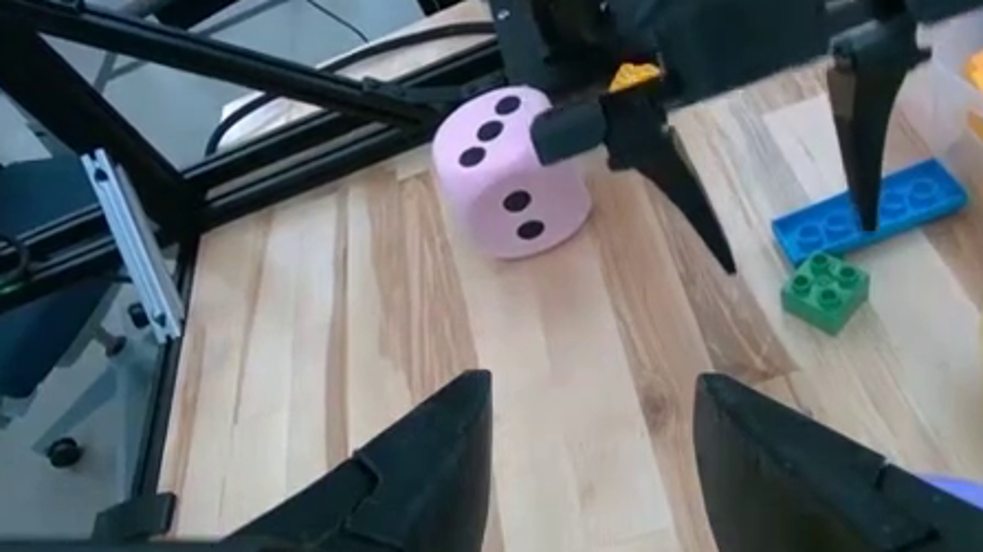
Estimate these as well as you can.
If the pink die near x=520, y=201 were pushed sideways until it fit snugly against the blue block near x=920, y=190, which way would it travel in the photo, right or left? right
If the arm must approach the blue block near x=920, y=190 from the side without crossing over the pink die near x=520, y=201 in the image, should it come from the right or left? right
